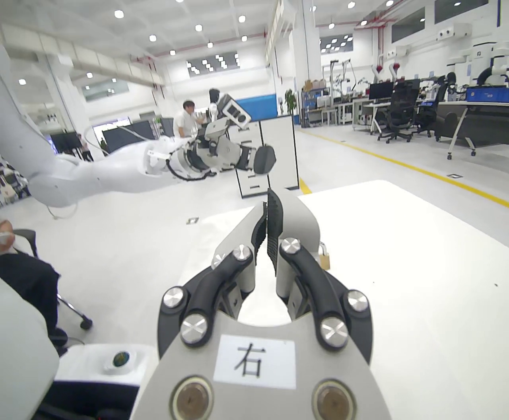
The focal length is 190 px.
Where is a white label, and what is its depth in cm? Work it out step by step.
Location: (246, 360)
Edge pixels: (216, 358), (295, 365)
Size in the image = √((295 − 216)² + (365 − 358)²) = 79 px
Physical size ≈ 2.5 cm
Distance from the camera = focal length × physical size ÷ size in the image = 190 × 2.5 ÷ 79 = 6.0 cm
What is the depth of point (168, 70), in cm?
659.4
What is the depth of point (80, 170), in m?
0.461
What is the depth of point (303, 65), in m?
5.881
